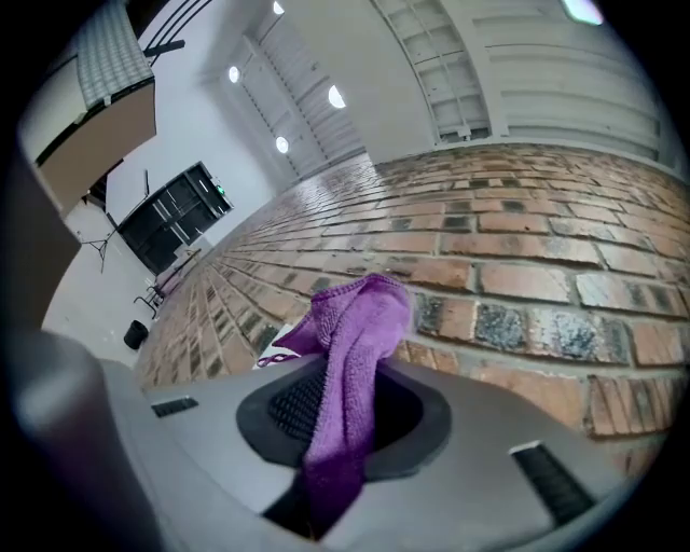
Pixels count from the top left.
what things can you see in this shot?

a cloth hanging over a grey surface with a dark opening, a brick wall, ceiling lights and some dark doors.

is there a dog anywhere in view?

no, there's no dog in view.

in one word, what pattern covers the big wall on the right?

brick

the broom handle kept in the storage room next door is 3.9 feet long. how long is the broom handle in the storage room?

3.9 feet

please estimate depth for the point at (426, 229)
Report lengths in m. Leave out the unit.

0.262

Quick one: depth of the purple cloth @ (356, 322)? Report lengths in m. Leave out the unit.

0.098

